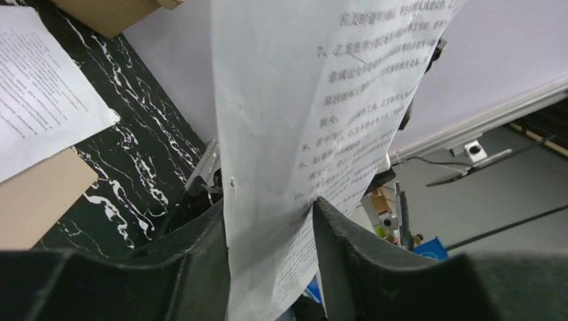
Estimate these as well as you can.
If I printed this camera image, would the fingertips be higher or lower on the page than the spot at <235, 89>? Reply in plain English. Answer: The fingertips are lower in the camera image.
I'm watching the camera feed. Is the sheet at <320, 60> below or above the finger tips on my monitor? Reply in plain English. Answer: The sheet at <320, 60> appears above the finger tips in the photo.
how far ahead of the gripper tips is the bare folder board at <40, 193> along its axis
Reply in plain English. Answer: The remaining forward travel before the fingers are even with the bare folder board is 10.9 centimetres.
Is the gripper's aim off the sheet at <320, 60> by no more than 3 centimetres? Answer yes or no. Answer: No.
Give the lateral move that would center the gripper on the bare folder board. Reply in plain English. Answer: Taken left-right from the claw, the bare folder board is located 28.4 centimetres left.
